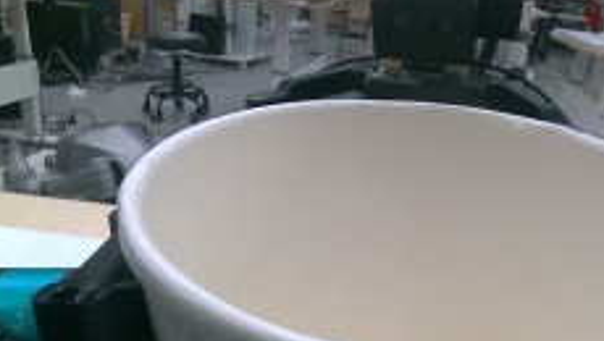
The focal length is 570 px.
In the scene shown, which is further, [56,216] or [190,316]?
[56,216]

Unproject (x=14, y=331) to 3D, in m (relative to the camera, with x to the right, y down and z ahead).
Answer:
(-0.040, 0.023, 0.081)

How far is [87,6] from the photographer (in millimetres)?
3909

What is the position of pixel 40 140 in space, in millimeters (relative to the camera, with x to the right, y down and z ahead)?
(-1149, -128, 2622)

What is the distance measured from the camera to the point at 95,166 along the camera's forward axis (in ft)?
6.423

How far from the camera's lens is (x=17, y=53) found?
2.753m

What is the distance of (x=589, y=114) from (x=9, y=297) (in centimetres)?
334.8

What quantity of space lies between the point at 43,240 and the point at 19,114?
256.4 centimetres

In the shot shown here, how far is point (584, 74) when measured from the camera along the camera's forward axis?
10.563ft

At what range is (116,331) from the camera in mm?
75

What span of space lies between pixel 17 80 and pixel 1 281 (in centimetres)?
278.1

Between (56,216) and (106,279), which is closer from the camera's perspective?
(106,279)

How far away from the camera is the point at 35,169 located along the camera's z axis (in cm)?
224.1

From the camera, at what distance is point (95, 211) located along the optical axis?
0.617 metres

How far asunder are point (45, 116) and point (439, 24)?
10.432ft

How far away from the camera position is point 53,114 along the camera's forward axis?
10.268 feet

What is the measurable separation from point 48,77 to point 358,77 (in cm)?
405.4

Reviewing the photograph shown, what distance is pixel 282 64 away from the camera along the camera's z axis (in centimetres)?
290.8

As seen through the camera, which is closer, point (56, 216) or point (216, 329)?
point (216, 329)

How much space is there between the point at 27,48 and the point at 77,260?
8.502ft

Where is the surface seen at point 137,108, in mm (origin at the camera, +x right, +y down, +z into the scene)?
(-949, -353, 3445)
